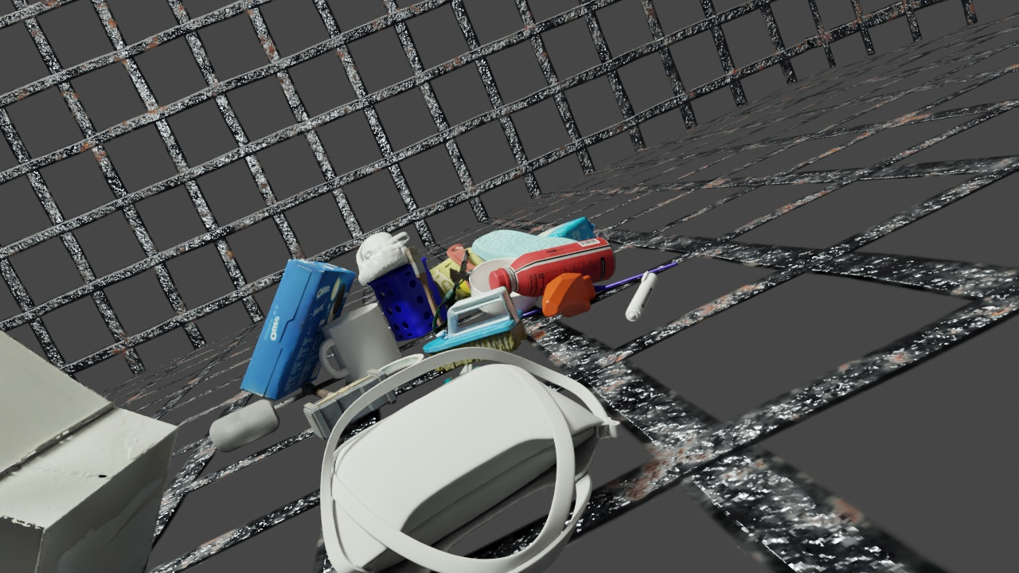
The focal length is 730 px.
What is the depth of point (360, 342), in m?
1.053
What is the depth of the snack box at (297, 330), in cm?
111.4
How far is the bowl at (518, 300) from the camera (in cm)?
106.4
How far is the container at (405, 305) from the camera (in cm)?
123.7
